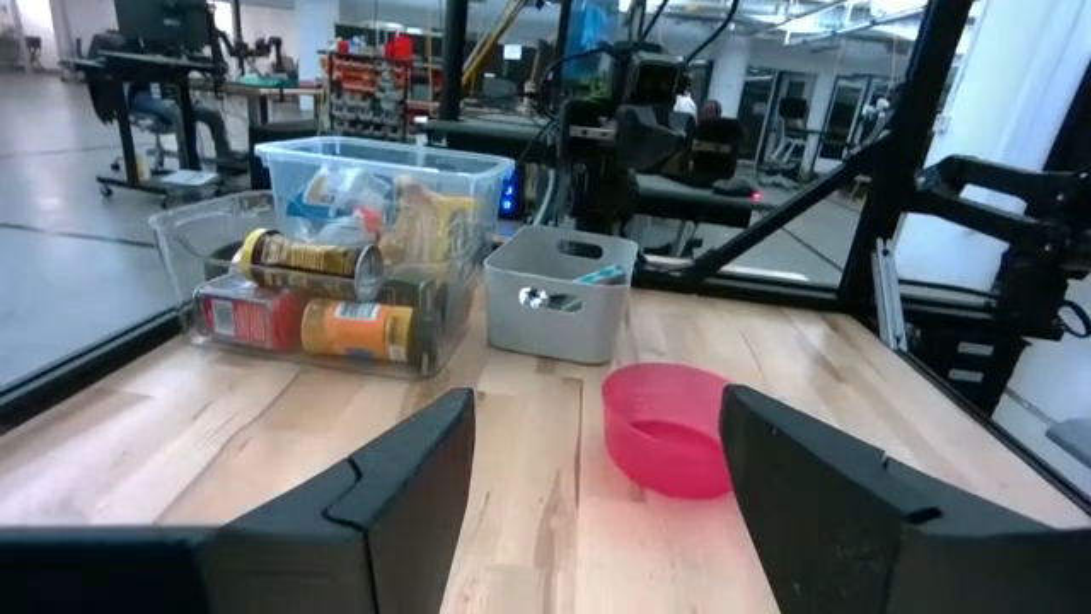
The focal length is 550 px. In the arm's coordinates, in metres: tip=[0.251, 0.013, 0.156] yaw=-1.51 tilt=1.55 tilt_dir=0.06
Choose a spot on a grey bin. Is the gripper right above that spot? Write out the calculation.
Grey bin: at (563, 330)
Going straight down, the gripper lands: below the picture
Gap right in the picture ≈ 0.013 m
Gap up in the picture ≈ 0.382 m
Picture right, in the arm's axes = (cos(yaw), sin(yaw)) = (cos(-1.51), sin(-1.51)) = (0.061, -0.998)
Picture up, in the arm's axes = (-sin(yaw), cos(yaw)) = (0.998, 0.061)
Move = gap right × picture right + gap up × picture up = 0.013 × (0.061, -0.998) + 0.382 × (0.998, 0.061) = (0.382, 0.010) m
Target = tip + move = (0.251, 0.013) + (0.382, 0.010) = (0.633, 0.023) m
Distance to move = √(0.382² + 0.010²) = 0.382 m
Lined up (within 0.02 m)? 0.382 ≥ 0.02, so no
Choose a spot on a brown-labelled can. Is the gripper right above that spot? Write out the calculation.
Brown-labelled can: at (334, 272)
Going straight down, the gripper lands: below the picture
Gap right in the picture ≈ -0.182 m
Gap up in the picture ≈ 0.340 m
Picture right, in the arm's axes = (cos(yaw), sin(yaw)) = (cos(-1.51), sin(-1.51)) = (0.061, -0.998)
Picture up, in the arm's axes = (-sin(yaw), cos(yaw)) = (0.998, 0.061)
Move = gap right × picture right + gap up × picture up = -0.182 × (0.061, -0.998) + 0.340 × (0.998, 0.061) = (0.328, 0.202) m
Target = tip + move = (0.251, 0.013) + (0.328, 0.202) = (0.579, 0.215) m
Distance to move = √(0.328² + 0.202²) = 0.385 m
Lined up (within 0.02 m)? 0.385 ≥ 0.02, so no
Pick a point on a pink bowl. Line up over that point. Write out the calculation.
Pink bowl: at (660, 398)
Going straight down, the gripper lands: below the picture
Gap right in the picture ≈ 0.092 m
Gap up in the picture ≈ 0.293 m
Picture right, in the arm's axes = (cos(yaw), sin(yaw)) = (cos(-1.51), sin(-1.51)) = (0.061, -0.998)
Picture up, in the arm's axes = (-sin(yaw), cos(yaw)) = (0.998, 0.061)
Move = gap right × picture right + gap up × picture up = 0.092 × (0.061, -0.998) + 0.293 × (0.998, 0.061) = (0.298, -0.074) m
Target = tip + move = (0.251, 0.013) + (0.298, -0.074) = (0.549, -0.061) m
Distance to move = √(0.298² + (-0.074)²) = 0.307 m
Lined up to begin with (within 0.02 m)? 0.307 ≥ 0.02, so no
